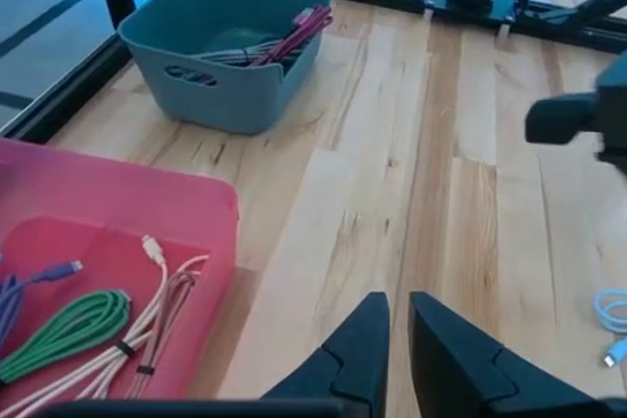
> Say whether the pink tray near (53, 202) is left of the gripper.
Yes.
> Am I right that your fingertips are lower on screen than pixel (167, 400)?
No.
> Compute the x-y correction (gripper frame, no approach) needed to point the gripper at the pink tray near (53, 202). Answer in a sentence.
The sideways and vertical offset from the gripper's axis to the pink tray near (53, 202) is 237 millimeters to the left and 28 millimeters down.
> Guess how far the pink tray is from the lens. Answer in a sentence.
The depth at the pink tray is 318 millimeters.
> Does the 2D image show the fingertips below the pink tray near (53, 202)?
Yes.
